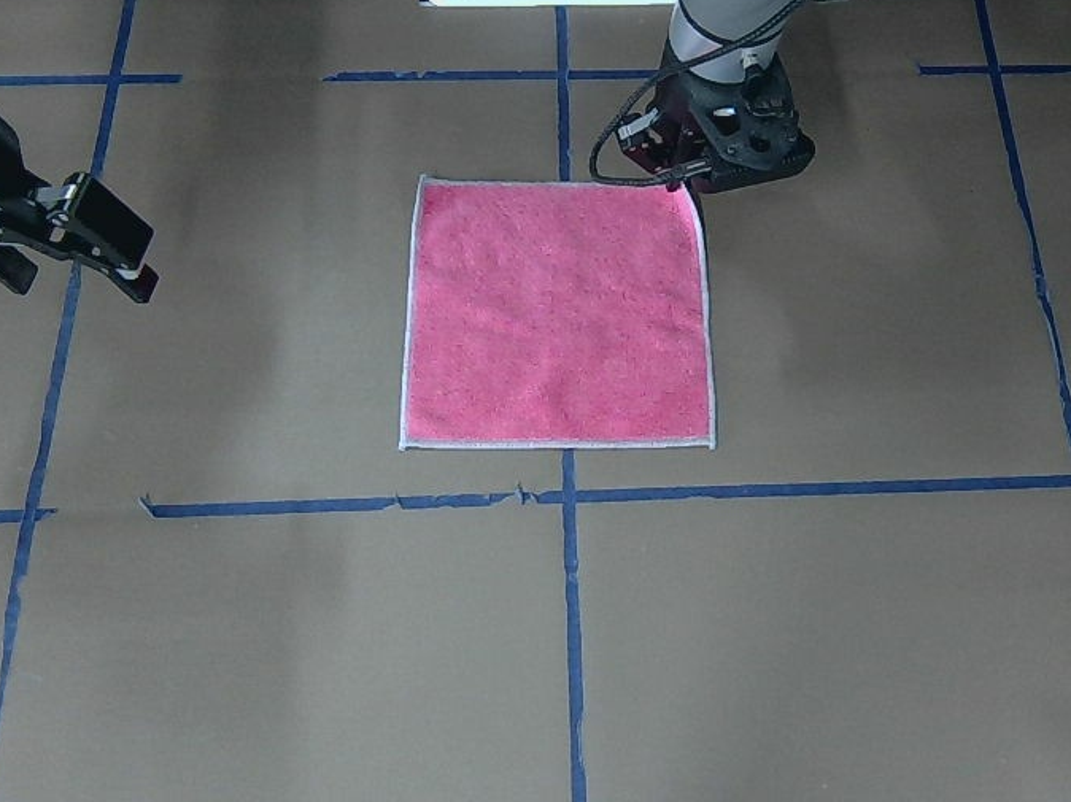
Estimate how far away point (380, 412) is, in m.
0.852
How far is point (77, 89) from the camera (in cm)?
96.9
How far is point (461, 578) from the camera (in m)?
0.807
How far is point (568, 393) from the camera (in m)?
0.862
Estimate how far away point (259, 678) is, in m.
0.775
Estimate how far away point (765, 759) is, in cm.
76.1
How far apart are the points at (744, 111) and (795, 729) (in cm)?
43.4
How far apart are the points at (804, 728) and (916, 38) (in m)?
0.633
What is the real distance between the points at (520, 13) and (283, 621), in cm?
58.0
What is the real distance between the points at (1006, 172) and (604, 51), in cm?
37.9
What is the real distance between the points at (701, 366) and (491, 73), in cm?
34.1
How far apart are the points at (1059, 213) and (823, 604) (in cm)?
41.6
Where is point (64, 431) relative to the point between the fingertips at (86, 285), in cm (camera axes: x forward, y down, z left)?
14.5, 10.1, 9.1
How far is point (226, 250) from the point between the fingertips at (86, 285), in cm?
22.1
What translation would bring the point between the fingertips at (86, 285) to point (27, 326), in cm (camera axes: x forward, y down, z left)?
18.2, 2.0, 14.0
